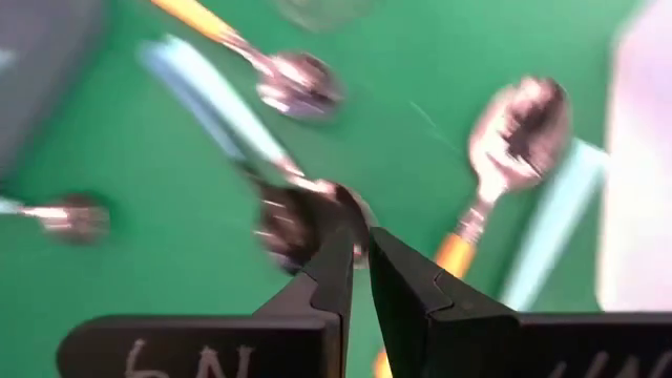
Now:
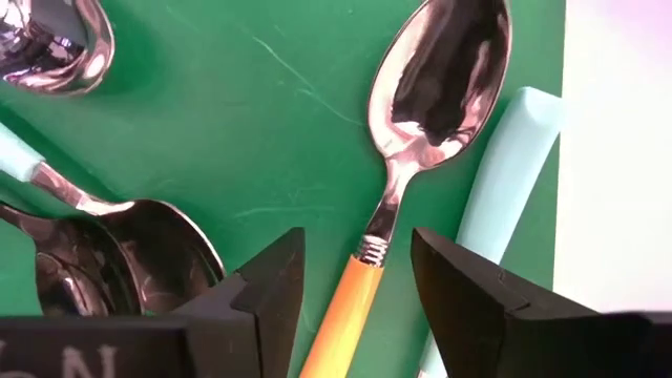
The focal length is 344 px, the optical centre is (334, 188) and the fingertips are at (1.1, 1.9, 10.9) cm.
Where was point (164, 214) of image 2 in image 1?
[344, 195]
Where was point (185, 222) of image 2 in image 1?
[355, 201]
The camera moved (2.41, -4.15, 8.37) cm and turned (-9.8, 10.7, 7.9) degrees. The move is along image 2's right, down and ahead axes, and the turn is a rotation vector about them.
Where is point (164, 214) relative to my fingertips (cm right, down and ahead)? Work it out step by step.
In image 1: (344, 195)
Lens distortion: small
Without the rotation = (344, 195) rotated by (9.8, -10.7, -7.9) degrees = (276, 139)
Shift in x = 276 - 164 = 112 px
Pixels from centre = 276 - 334 = -58 px
Depth = (focal length * move right - pixels from centre * move ahead) / shift = (344 * 2.41 - (-58) * 8.37) / 112 = (829.04 - (-485.46)) / 112 = 1314.5 / 112 = 11.7 cm
Right of the camera = (x - centre x) * depth / focal length = (164 - 334) * 11.7 / 344 = -5.8 cm
Down from the camera = (y - centre y) * depth / focal length = (214 - 188) * 11.7 / 344 = 0.9 cm
Offset = (right, down, depth) - fingertips = (-5.8, 0.9, 11.7) - (1.1, 1.9, 10.9) = (-6.9, -1.0, 0.8) cm
Between the fingers? no
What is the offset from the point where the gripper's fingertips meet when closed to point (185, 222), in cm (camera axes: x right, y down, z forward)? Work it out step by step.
In image 1: (355, 201)
Lens distortion: small
Without the rotation = (355, 201) rotated by (9.8, -10.7, -7.9) degrees = (288, 143)
Shift in x = 288 - 185 = 103 px
Pixels from centre = 288 - 334 = -46 px
Depth = (focal length * move right - pixels from centre * move ahead) / shift = (344 * 2.41 - (-46) * 8.37) / 103 = (829.04 - (-385.02)) / 103 = 1214.06 / 103 = 11.8 cm
Right of the camera = (x - centre x) * depth / focal length = (185 - 334) * 11.8 / 344 = -5.1 cm
Down from the camera = (y - centre y) * depth / focal length = (222 - 188) * 11.8 / 344 = 1.2 cm
Offset = (right, down, depth) - fingertips = (-5.1, 1.2, 11.8) - (1.1, 1.9, 10.9) = (-6.2, -0.7, 0.9) cm
Between the fingers? no
